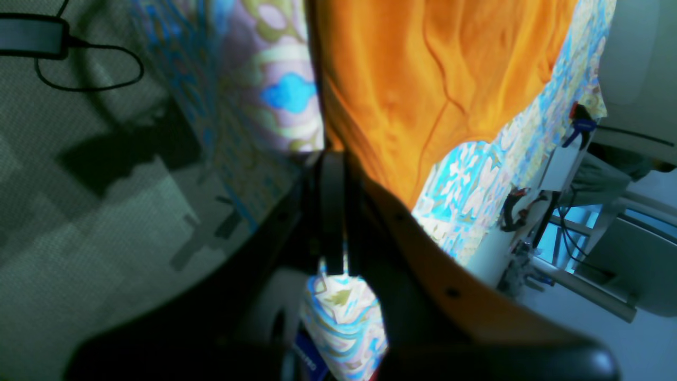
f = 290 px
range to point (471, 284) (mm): 60
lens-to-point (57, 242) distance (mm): 697
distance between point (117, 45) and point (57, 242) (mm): 492
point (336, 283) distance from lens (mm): 167
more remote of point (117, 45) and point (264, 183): point (117, 45)
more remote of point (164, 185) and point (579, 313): point (579, 313)
